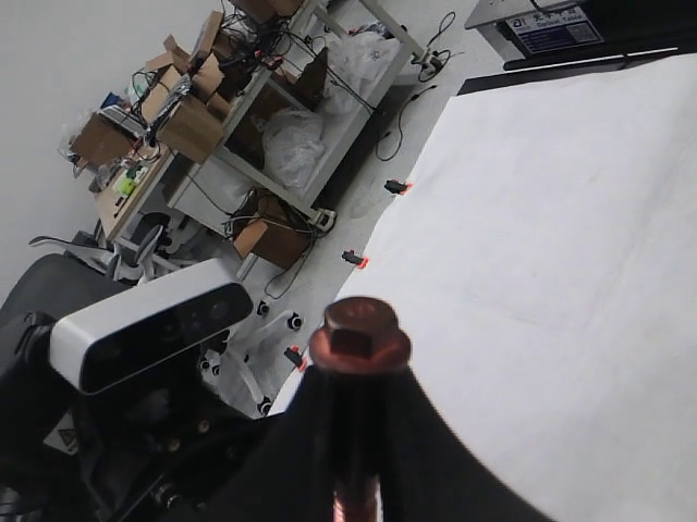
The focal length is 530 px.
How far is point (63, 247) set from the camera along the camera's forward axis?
3258mm

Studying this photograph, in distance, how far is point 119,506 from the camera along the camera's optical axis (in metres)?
0.150

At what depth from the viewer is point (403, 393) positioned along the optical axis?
0.327 feet

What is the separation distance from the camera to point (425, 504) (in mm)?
70

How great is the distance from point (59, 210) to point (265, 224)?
1884 mm

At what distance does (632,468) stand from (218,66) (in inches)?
80.34

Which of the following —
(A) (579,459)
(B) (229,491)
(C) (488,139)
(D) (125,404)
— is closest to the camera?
(B) (229,491)

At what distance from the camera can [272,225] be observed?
232.5 cm

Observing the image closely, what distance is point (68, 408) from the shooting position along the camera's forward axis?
0.185m

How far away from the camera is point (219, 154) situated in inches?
87.44

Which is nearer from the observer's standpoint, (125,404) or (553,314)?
(125,404)

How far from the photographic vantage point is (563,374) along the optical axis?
449 mm

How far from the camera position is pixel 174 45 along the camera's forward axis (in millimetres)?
2571

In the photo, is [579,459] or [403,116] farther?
[403,116]

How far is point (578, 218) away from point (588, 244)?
0.111 feet

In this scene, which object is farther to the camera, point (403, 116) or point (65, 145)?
point (65, 145)

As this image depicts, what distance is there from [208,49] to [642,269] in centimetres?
202.7

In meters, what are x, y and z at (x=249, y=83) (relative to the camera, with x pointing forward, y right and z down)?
(2.087, -0.416, -0.604)

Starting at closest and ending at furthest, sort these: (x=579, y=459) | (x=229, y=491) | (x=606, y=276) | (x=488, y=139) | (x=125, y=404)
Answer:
1. (x=229, y=491)
2. (x=125, y=404)
3. (x=579, y=459)
4. (x=606, y=276)
5. (x=488, y=139)

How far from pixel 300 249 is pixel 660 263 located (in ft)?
6.775

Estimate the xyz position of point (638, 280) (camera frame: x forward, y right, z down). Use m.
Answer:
(0.443, 0.232, 0.035)

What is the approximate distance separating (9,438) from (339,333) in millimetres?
153

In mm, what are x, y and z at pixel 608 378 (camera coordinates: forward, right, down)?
(420, 196, 110)
